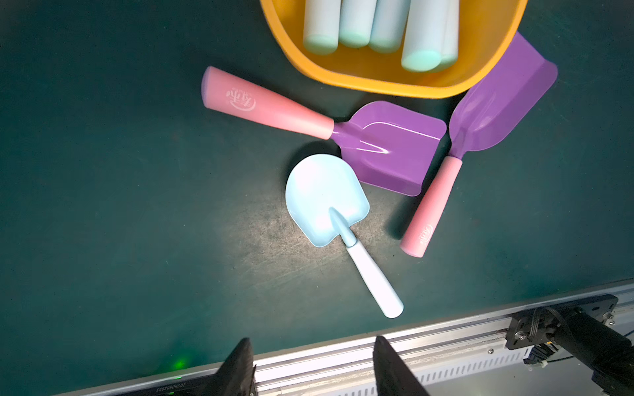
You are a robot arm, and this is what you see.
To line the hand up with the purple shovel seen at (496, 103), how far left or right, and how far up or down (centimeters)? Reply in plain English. Needs 18.0 cm right and 7.6 cm up to point at the purple shovel seen at (496, 103).
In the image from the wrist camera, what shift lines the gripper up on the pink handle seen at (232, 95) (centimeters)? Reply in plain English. Slide 5.9 cm left and 8.4 cm up.
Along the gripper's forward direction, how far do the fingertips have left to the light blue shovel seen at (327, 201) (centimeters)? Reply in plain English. 13.9 cm along the approach axis.
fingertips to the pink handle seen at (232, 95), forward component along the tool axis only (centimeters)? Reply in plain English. The pink handle seen at (232, 95) is 11.3 cm ahead.
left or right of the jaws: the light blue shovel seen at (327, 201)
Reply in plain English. My answer: right.
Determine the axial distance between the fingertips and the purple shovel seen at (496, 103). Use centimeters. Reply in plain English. 17.7 cm.
